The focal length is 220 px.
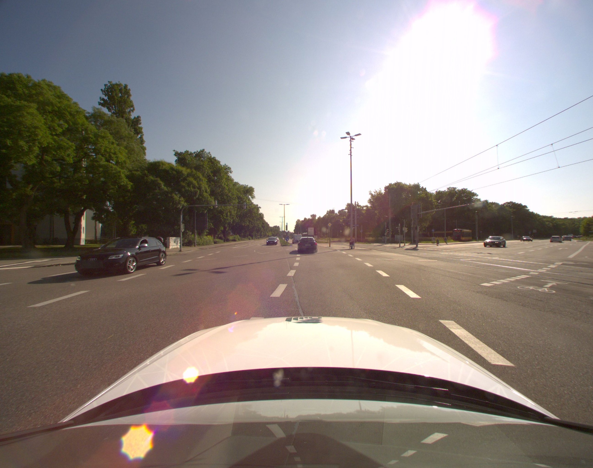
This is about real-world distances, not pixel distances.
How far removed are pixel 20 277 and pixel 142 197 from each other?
1806cm

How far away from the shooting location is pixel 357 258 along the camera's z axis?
53.2 feet

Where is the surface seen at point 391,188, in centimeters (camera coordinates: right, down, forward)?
(2932, -1416, 7187)

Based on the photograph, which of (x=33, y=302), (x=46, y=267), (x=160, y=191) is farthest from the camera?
(x=160, y=191)

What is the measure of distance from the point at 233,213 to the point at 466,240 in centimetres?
6200

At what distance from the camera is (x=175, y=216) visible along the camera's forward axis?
1064 inches

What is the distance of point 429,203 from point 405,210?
31.4 feet

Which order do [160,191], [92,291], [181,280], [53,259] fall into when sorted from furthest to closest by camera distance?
[160,191] > [53,259] > [181,280] > [92,291]

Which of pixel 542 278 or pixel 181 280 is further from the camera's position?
pixel 542 278

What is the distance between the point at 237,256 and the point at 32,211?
24335 millimetres

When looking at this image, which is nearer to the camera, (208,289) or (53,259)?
(208,289)

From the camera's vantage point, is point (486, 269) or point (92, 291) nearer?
point (92, 291)

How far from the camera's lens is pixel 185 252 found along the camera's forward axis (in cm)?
2508

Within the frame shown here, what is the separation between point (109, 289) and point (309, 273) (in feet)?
22.1

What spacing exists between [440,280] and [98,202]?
106 feet

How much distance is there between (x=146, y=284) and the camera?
7.56 metres

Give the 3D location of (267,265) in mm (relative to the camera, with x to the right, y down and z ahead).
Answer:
(-1793, 1750, 11969)

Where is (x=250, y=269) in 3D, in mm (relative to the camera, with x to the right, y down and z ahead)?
(-2375, 1733, 10448)

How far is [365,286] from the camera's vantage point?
6.88 metres

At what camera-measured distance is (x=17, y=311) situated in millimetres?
4859

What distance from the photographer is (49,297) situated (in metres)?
6.09

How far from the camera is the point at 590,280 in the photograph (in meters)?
8.51

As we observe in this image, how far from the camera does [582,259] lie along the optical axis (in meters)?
15.9
